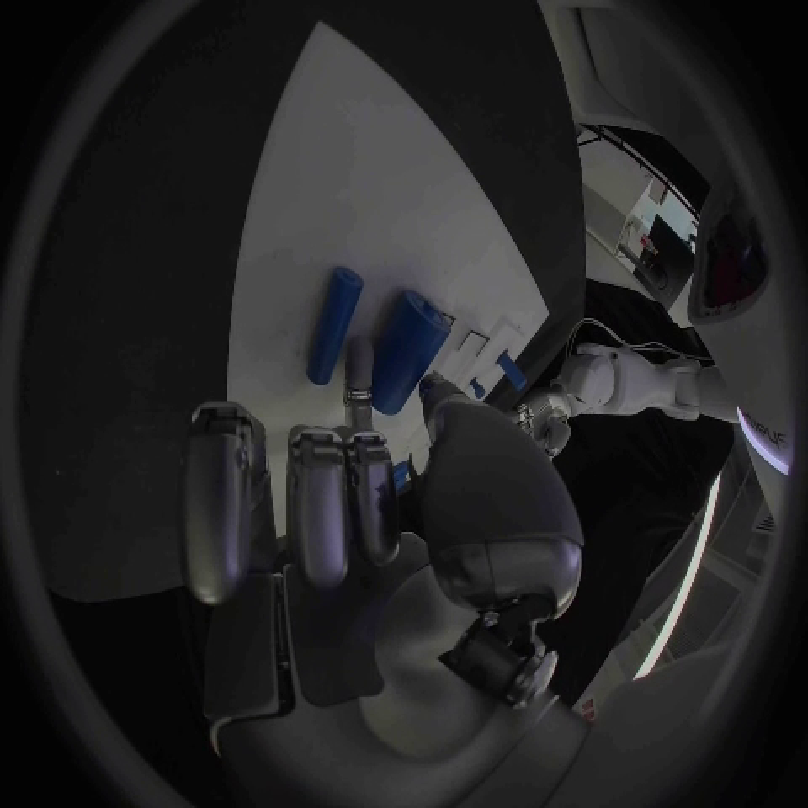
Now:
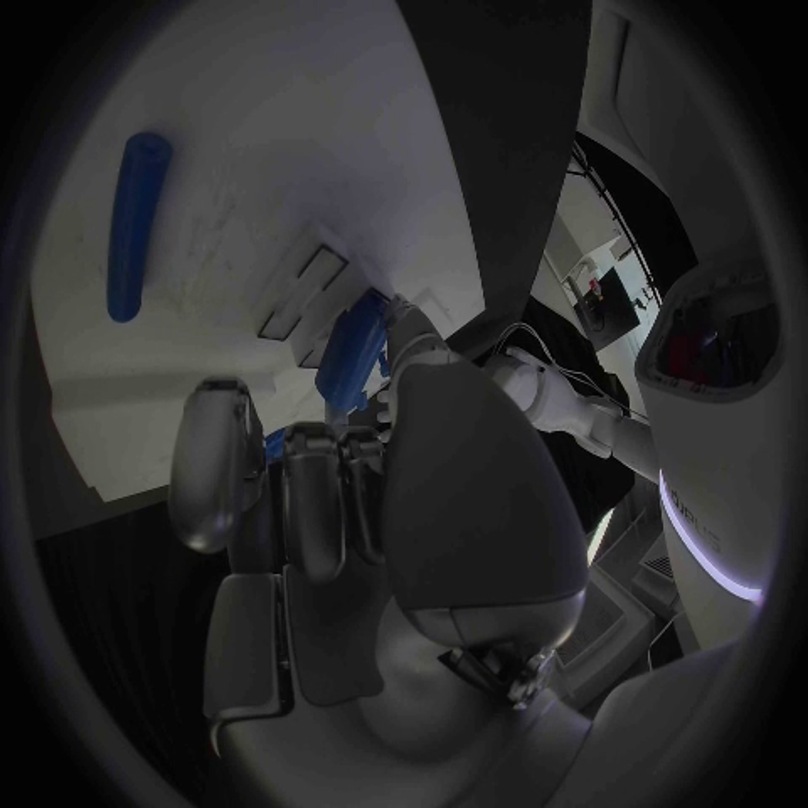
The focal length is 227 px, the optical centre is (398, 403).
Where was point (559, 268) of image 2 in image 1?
[608, 240]
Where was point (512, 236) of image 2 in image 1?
[555, 247]
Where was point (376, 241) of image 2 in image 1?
[463, 297]
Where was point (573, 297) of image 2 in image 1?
[629, 263]
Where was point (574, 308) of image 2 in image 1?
[634, 274]
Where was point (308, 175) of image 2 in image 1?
[422, 271]
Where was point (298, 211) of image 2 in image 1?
[418, 294]
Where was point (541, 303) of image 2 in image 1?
[602, 283]
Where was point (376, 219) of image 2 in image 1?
[462, 282]
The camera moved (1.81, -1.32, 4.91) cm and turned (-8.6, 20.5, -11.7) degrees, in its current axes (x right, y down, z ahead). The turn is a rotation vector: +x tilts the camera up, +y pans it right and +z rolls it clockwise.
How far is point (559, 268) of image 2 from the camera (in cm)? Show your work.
Same point in image 1: (608, 240)
Lens distortion: too large to triangulate
Estimated depth ≈ 116.4 cm
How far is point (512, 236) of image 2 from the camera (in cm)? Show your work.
Same point in image 1: (555, 247)
Lens distortion: too large to triangulate
Estimated depth ≈ 16.9 cm
